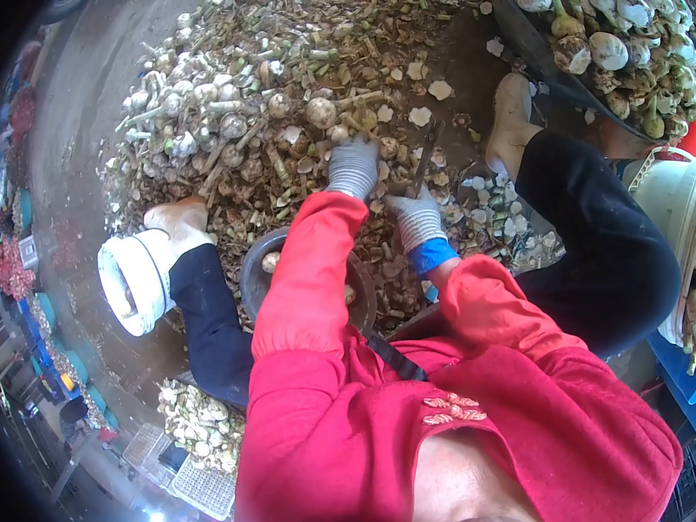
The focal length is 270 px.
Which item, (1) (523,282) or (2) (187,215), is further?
(2) (187,215)

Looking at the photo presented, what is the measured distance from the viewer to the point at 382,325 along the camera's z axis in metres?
0.677

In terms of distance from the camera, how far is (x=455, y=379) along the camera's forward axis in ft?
0.775

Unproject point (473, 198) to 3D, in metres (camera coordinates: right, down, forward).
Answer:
(0.276, -0.139, 0.535)

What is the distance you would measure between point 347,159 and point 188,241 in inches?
17.62

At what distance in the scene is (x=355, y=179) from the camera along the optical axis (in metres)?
0.416

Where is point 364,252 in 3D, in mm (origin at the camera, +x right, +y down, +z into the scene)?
(37, -20, 603)

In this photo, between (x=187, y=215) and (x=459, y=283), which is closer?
(x=459, y=283)

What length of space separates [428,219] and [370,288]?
0.237 meters

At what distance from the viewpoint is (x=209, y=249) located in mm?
598

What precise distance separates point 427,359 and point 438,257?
137 mm

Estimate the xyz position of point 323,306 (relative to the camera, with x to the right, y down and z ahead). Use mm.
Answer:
(-26, 48, 279)

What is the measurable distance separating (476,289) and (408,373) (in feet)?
0.444

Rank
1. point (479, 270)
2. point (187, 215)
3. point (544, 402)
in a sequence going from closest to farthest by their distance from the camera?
point (544, 402) → point (479, 270) → point (187, 215)

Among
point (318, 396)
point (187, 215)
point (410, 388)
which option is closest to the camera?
point (318, 396)

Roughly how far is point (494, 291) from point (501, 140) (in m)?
0.307

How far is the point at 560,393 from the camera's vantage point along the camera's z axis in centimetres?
12.5

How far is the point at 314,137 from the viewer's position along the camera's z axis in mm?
534

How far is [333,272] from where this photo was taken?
1.059 ft

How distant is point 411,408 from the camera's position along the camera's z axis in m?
0.209

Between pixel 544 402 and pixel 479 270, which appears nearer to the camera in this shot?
pixel 544 402

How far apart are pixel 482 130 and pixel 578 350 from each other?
48.3cm

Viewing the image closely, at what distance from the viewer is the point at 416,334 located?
18.97 inches
